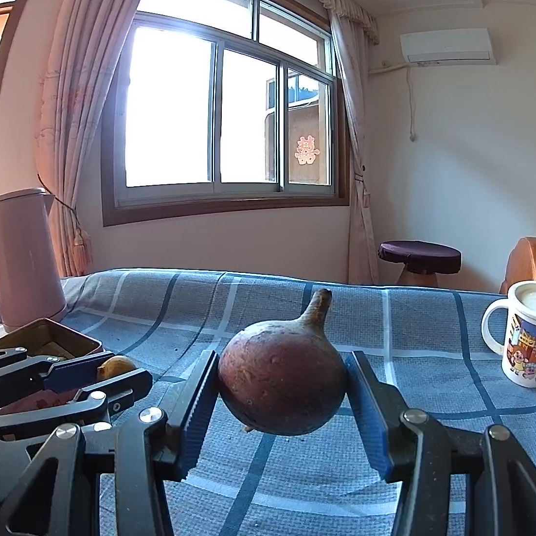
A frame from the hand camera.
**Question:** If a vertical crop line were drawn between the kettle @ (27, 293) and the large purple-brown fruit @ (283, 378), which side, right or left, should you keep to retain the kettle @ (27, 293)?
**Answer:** left

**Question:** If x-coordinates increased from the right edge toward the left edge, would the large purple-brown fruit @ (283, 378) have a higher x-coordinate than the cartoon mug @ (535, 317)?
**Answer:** yes

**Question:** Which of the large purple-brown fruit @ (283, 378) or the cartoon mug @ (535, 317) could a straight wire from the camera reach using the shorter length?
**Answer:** the large purple-brown fruit

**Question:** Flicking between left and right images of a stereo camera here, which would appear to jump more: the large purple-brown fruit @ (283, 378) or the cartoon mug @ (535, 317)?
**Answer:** the large purple-brown fruit

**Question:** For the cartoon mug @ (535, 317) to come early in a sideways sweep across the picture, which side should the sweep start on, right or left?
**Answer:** right

